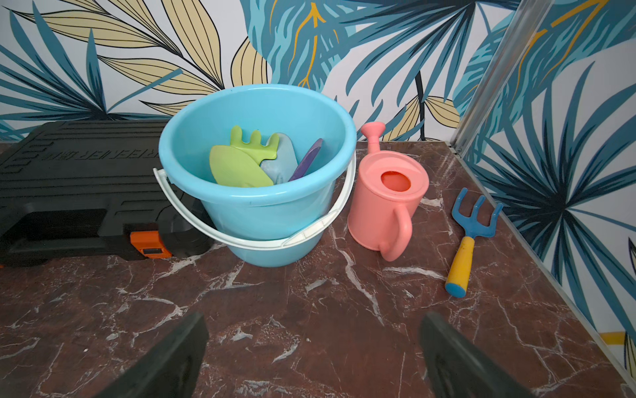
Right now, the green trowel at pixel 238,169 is 10.3 inches from the gripper tips.
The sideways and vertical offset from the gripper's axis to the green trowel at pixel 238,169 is 4.3 inches to the left and 0.9 inches down.
